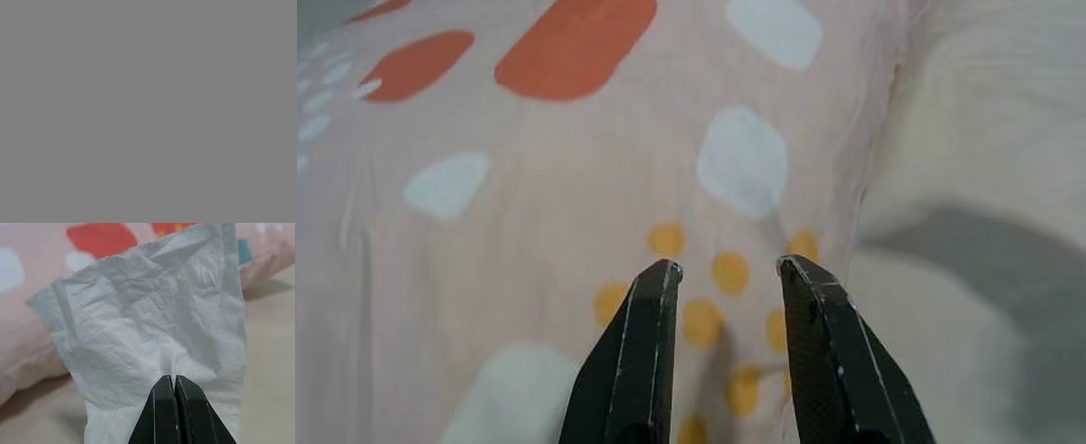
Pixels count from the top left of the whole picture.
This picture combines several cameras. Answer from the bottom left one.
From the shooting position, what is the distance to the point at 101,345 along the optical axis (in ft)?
0.413

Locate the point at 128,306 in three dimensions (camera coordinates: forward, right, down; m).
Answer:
(0.131, -0.009, -0.012)

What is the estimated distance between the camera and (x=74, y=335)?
0.127 m

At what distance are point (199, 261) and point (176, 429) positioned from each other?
0.075m

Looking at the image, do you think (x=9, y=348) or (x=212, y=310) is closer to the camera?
(x=212, y=310)

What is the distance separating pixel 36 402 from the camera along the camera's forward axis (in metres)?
0.255

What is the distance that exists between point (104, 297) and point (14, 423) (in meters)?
0.173

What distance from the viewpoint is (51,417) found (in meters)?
0.244

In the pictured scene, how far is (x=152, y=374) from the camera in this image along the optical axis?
124 millimetres

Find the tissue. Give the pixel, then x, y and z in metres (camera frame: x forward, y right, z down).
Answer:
(150, 316), at (0.131, 0.001, -0.008)

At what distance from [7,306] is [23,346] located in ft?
0.102

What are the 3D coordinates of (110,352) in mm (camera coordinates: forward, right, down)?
(126, -16, 9)

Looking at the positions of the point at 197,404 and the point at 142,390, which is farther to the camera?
the point at 142,390

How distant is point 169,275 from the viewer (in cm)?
12.5

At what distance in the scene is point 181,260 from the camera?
0.402ft

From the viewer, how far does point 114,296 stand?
0.423 ft

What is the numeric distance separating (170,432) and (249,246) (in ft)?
1.020

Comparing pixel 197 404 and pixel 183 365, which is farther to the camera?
pixel 183 365
